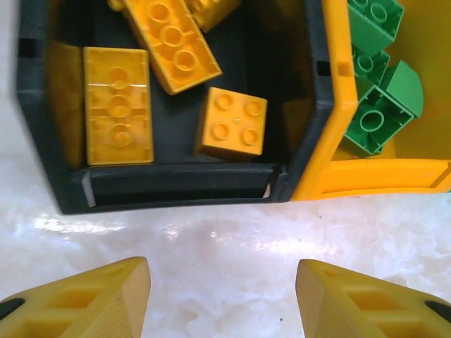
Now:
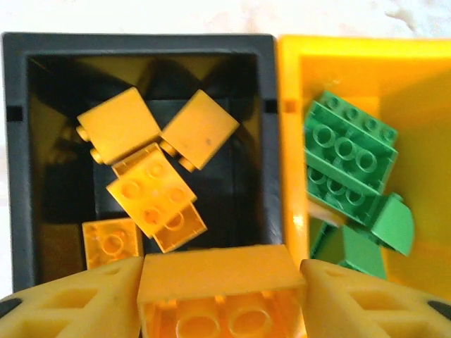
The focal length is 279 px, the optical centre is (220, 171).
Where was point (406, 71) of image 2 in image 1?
out of view
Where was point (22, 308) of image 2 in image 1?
on the gripper
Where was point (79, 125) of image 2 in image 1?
out of view
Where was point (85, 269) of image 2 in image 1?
[83, 101]
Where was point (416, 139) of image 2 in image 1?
[418, 10]
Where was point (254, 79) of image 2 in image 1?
out of view
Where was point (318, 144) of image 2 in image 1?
out of view
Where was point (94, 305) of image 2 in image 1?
on the gripper
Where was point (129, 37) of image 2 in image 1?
out of view
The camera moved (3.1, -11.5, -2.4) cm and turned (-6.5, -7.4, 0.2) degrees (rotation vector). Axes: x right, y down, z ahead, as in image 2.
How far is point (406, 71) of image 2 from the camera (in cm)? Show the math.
Same point in image 1: out of view, so can't triangulate
Depth by eye ≈ 15.8 cm
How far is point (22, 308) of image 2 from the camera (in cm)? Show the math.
Same point in image 1: it moves with the camera, so can't triangulate
Depth by eye ≈ 6.1 cm
